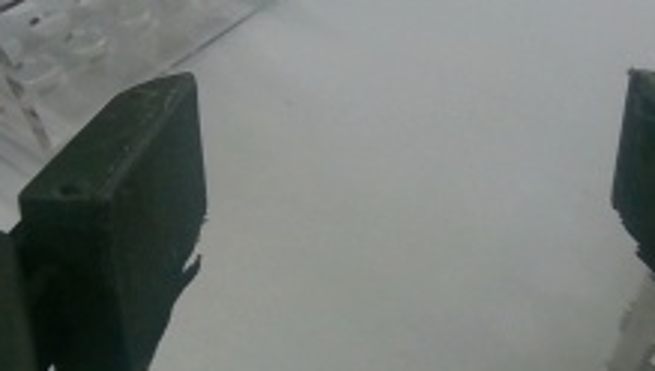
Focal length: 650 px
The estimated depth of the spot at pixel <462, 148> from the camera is 26 centimeters.
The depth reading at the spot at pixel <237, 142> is 27 centimeters.
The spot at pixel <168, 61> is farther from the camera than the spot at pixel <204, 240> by 7 centimeters.
